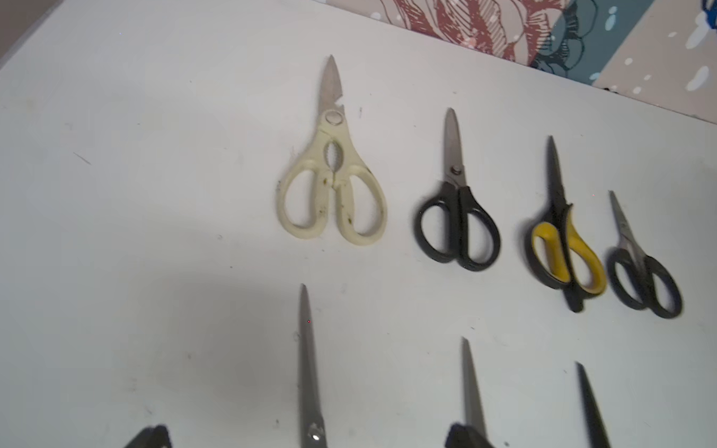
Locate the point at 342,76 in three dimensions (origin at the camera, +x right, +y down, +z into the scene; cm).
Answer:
(-1.9, -13.8, 36.5)

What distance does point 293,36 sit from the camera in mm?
375

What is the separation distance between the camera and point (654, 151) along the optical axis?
44.4 cm

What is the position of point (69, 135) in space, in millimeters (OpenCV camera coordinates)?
(-220, -63, 245)

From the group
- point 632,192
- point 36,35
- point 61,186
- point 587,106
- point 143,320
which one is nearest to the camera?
point 143,320

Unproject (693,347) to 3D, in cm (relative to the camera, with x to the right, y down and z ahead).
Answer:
(25.8, 9.1, 31.5)

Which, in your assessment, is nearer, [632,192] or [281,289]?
[281,289]

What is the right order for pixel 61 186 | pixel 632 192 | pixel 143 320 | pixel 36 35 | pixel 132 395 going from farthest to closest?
1. pixel 632 192
2. pixel 36 35
3. pixel 61 186
4. pixel 143 320
5. pixel 132 395

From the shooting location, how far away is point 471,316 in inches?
10.59

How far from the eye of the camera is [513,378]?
0.26 m

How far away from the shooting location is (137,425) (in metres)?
0.17

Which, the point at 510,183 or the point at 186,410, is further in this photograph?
the point at 510,183

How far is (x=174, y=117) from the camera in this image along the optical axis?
281 millimetres

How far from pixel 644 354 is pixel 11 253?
1.465ft

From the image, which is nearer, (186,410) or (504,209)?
(186,410)

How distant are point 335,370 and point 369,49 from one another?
1.042ft

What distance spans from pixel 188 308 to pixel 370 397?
0.12 m

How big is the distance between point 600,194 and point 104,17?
0.50m

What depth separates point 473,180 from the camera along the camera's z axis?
0.34m

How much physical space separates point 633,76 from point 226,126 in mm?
520

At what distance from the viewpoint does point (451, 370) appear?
0.24 metres

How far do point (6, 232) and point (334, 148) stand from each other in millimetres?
242

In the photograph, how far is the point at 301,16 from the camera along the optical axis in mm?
394
